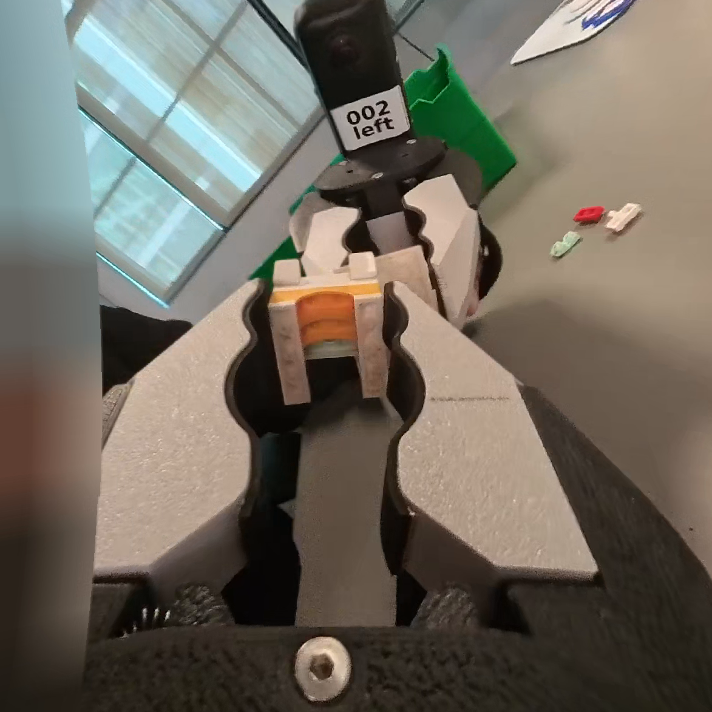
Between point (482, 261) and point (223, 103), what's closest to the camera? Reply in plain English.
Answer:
Measured from the camera, the closer of point (482, 261) and point (223, 103) is point (482, 261).
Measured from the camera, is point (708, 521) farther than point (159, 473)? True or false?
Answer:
true
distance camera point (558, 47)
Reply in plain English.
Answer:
The scene depth at point (558, 47) is 538 mm.
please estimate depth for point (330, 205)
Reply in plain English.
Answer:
The camera's distance to point (330, 205) comes out to 251 mm.
